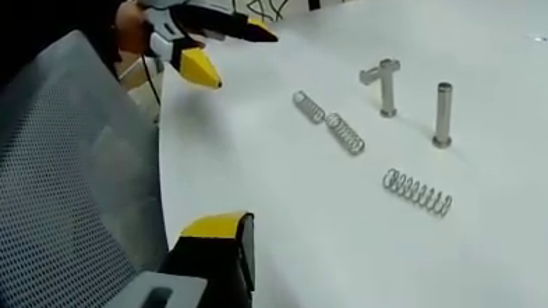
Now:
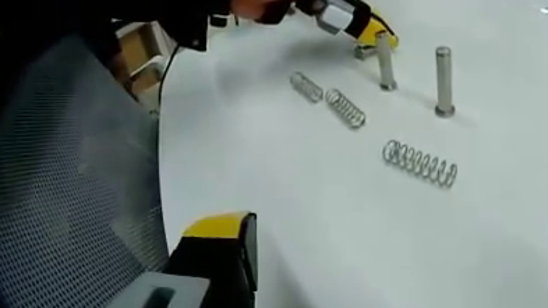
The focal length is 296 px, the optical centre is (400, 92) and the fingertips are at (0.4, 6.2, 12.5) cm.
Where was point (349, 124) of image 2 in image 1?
[348, 149]
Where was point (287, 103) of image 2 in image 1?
[289, 123]
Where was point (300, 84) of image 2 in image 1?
[302, 103]
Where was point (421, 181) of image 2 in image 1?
[418, 210]
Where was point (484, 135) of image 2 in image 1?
[480, 166]
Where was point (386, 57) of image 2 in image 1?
[389, 85]
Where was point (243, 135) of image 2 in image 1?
[244, 154]
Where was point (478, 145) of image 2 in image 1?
[474, 176]
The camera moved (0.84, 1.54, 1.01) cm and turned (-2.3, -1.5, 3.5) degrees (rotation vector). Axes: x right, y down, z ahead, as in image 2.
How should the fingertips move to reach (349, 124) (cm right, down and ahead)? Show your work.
In image 1: (348, 149)
Lens distortion: too large to triangulate
Depth ≈ 24.8 cm
Right of the camera = (x − centre x) × depth / focal length = (349 − 400) × 24.8 / 296 = -4.3 cm
Down from the camera = (y − centre y) × depth / focal length = (124 − 92) × 24.8 / 296 = 2.7 cm
Offset = (right, down, depth) − fingertips = (-4.3, 2.7, 24.8) − (0.4, 6.2, 12.5) = (-4.7, -3.5, 12.3) cm
Would the fingertips close on that exact spot? no
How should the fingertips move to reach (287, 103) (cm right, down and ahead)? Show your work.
In image 1: (289, 123)
Lens distortion: too large to triangulate
Depth ≈ 28.5 cm
Right of the camera ≈ -11.4 cm
Down from the camera ≈ 1.2 cm
Offset = (right, down, depth) − fingertips = (-11.4, 1.2, 28.5) − (0.4, 6.2, 12.5) = (-11.8, -5.0, 16.0) cm
Would the fingertips close on that exact spot? no
